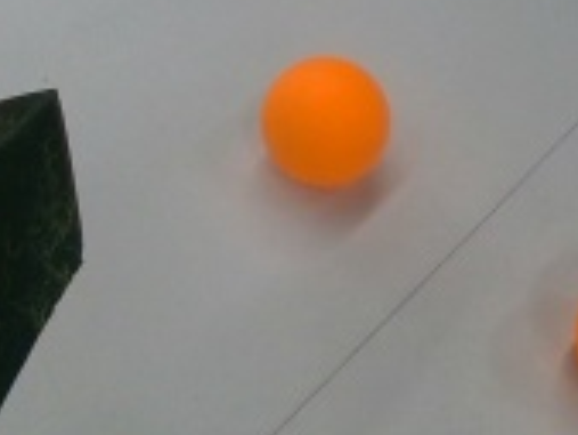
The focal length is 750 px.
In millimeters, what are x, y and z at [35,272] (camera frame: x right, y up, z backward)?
(-29, -6, -87)

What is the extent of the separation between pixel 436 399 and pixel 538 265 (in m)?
0.06

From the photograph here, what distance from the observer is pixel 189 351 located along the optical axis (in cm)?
21.0

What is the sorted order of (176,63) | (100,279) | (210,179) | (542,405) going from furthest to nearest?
(176,63) → (210,179) → (100,279) → (542,405)

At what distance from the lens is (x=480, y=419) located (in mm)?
199

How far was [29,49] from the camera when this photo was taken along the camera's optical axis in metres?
0.27

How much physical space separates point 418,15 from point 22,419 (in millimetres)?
200

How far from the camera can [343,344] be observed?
21.1 cm

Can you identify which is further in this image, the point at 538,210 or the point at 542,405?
the point at 538,210

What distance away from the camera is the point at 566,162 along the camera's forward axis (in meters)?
0.25

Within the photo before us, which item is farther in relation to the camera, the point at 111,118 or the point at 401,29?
the point at 401,29

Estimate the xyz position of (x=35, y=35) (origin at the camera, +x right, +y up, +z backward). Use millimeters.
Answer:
(-92, 67, -278)

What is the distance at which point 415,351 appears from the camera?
0.690 ft

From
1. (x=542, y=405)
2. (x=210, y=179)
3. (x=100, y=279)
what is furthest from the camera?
(x=210, y=179)

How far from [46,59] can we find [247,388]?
0.14m

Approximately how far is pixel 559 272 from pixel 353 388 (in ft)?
0.25

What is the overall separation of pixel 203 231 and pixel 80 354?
51 millimetres

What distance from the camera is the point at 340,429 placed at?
197mm

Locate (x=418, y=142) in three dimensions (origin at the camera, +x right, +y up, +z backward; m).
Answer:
(0.045, 0.026, -0.253)

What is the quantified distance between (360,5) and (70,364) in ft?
0.57

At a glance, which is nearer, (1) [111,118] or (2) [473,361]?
(2) [473,361]

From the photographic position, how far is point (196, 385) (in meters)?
0.20

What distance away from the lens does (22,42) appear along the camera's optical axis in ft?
0.90
